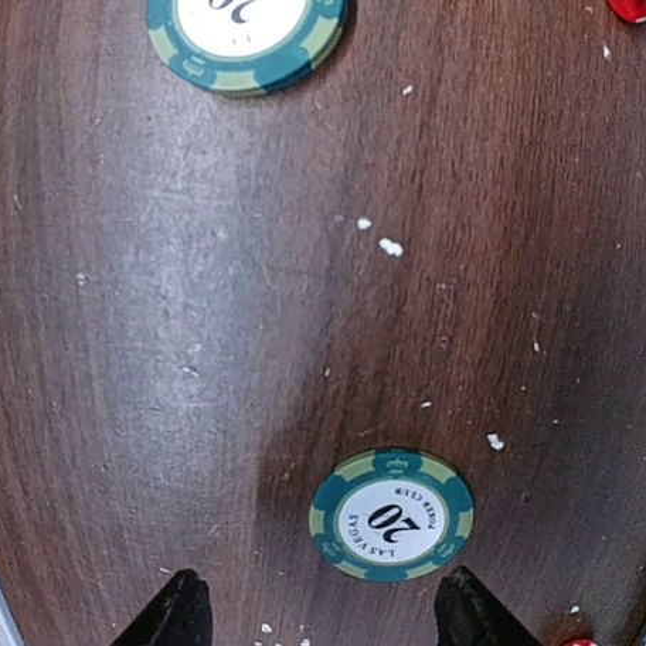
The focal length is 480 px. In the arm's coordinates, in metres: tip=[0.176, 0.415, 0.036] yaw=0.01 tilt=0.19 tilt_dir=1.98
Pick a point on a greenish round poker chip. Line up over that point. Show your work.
Greenish round poker chip: at (394, 510)
Spot straight below the gripper: (328, 539)
Error right in the picture ~ 0.015 m
Error up in the picture ~ 0.009 m
Picture right, in the arm's axes = (cos(yaw), sin(yaw)) = (cos(0.01), sin(0.01)) = (1.000, 0.010)
Picture up, in the arm's axes = (-sin(yaw), cos(yaw)) = (-0.010, 1.000)
Move = error right * picture right + error up * picture up = 0.015 * (1.000, 0.010) + 0.009 * (-0.010, 1.000) = (0.015, 0.009) m
New position = tip + move = (0.176, 0.415) + (0.015, 0.009) = (0.191, 0.424) m
Length of the move = sqrt(0.015**2 + 0.009**2) = 0.017 m
Lined up already (within 0.02 m)? 0.017 < 0.02, so yes
